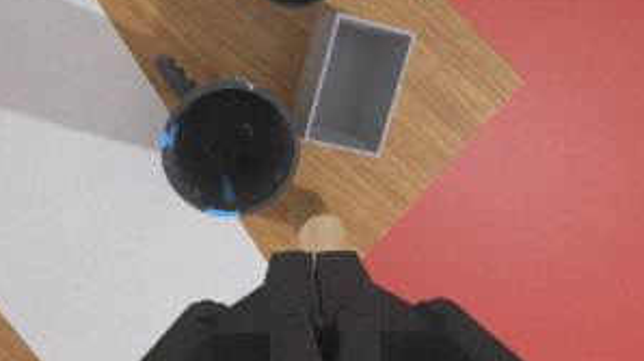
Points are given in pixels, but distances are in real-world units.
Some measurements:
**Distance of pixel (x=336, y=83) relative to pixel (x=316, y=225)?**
About 123 millimetres

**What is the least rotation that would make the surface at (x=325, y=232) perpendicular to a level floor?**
About 90°

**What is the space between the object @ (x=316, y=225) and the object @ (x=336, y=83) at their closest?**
About 54 millimetres

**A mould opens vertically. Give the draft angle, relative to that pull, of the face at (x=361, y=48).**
About 90°

